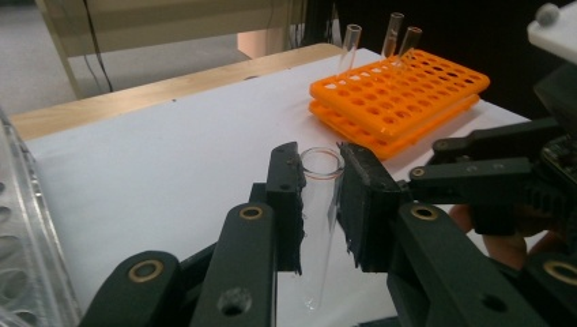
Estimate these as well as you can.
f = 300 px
Which one is closer to the lens, the spot at [248, 113] or the spot at [312, 213], in this image?
Answer:
the spot at [312, 213]
From this vantage point, how far off is the spot at [479, 111]?
Answer:
~0.439m
Could you estimate how far the spot at [256, 33] is from the camera?
Answer:
~1.879m
